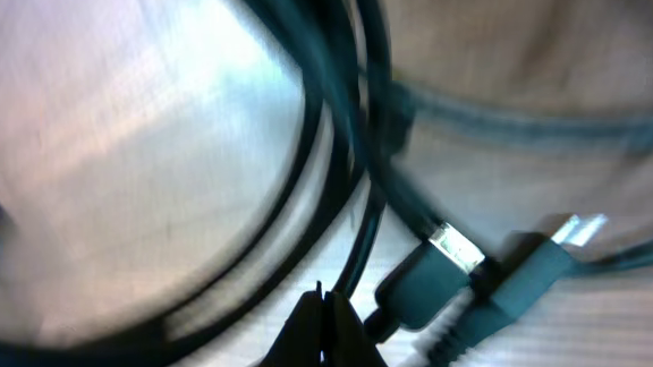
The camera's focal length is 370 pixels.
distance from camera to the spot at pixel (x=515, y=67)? approx. 0.140 m
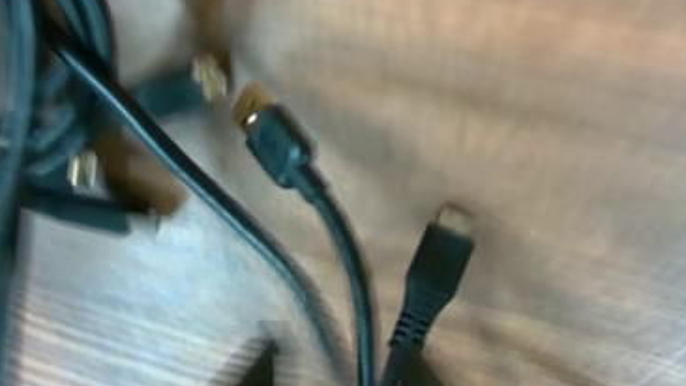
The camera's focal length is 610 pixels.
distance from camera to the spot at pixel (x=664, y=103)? approx. 0.159 m
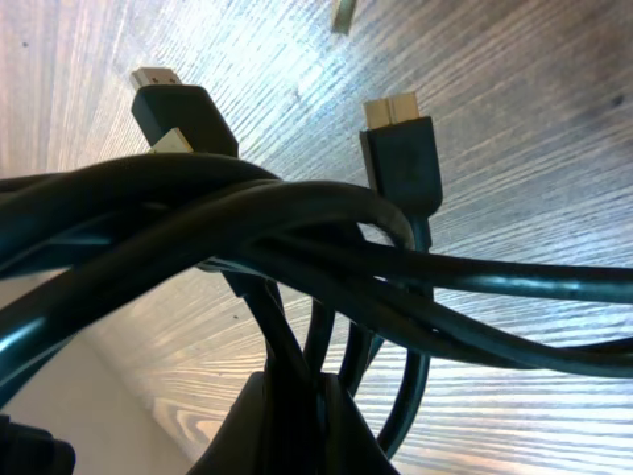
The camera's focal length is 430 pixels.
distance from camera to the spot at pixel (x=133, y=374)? approx. 0.665 m
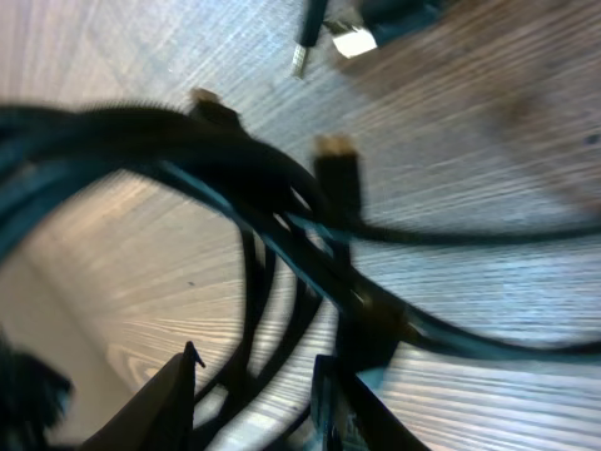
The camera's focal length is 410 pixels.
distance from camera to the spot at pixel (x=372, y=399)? approx. 0.072 m
